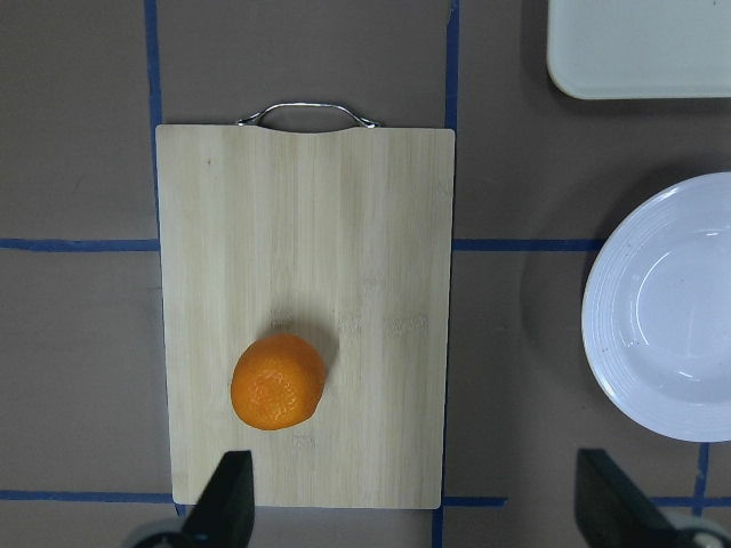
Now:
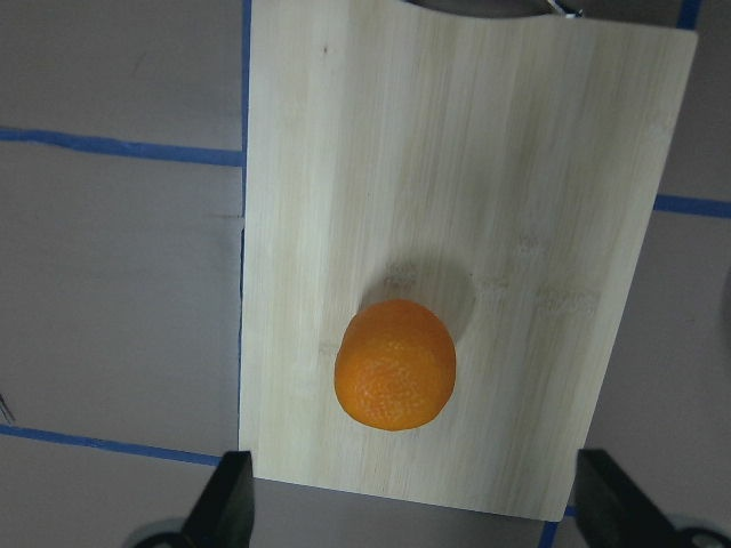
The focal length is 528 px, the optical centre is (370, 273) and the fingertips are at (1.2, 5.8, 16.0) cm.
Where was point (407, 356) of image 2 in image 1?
[279, 367]
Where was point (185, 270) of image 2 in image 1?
[121, 334]
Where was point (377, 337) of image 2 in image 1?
[257, 356]
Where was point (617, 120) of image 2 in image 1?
[413, 190]
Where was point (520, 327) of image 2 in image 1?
[375, 347]
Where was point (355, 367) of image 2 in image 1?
[243, 381]
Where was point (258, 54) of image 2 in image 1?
[162, 169]
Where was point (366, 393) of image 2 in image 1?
[252, 400]
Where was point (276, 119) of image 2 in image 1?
[179, 213]
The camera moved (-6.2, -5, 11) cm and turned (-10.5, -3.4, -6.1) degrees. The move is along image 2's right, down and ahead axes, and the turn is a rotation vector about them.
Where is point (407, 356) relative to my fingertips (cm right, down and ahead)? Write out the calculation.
Match in image 1: (279, 367)
Lens distortion: small
With the camera's turn undone = (279, 367) rotated by (10.5, 3.4, 6.1) degrees = (308, 261)
Shift in x = 308 - 407 = -99 px
Pixels from centre = 308 - 370 = -62 px
Depth = (focal length * move right - pixels from centre * move ahead) / shift = (528 * (-6.2) - (-62) * 11) / (-99) = (-3273.6 - (-682)) / (-99) = -2591.6 / (-99) = 26.2 cm
Right of the camera = (x - centre x) * depth / focal length = (407 - 370) * 26.2 / 528 = 1.8 cm
Down from the camera = (y - centre y) * depth / focal length = (356 - 273) * 26.2 / 528 = 4.1 cm
Offset = (right, down, depth) - fingertips = (1.8, 4.1, 26.2) - (1.2, 5.8, 16.0) = (0.6, -1.7, 10.2) cm
Is that point where the fingertips would close? no
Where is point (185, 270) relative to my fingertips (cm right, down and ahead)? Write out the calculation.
Match in image 1: (121, 334)
Lens distortion: small
With the camera's turn undone = (121, 334) rotated by (10.5, 3.4, 6.1) degrees = (158, 212)
Shift in y = 212 - 270 = -58 px
Pixels from centre = 212 - 273 = -61 px
Depth = (focal length * move down - pixels from centre * move ahead) / shift = (528 * (-5) - (-61) * 11) / (-58) = (-2640 - (-671)) / (-58) = -1969 / (-58) = 33.9 cm
Right of the camera = (x - centre x) * depth / focal length = (185 - 370) * 33.9 / 528 = -11.9 cm
Down from the camera = (y - centre y) * depth / focal length = (270 - 273) * 33.9 / 528 = -0.2 cm
Offset = (right, down, depth) - fingertips = (-11.9, -0.2, 33.9) - (1.2, 5.8, 16.0) = (-13.1, -6.0, 17.9) cm
Is that point where the fingertips would close? no
